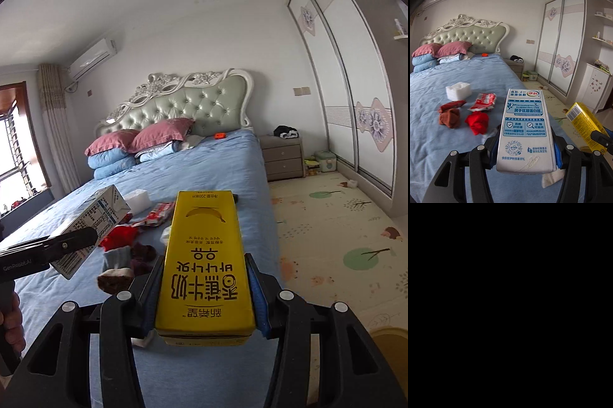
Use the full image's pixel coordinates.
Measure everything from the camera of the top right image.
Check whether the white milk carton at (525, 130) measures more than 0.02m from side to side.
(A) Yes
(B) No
(A) Yes
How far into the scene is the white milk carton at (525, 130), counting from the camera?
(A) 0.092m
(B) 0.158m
(A) 0.092m
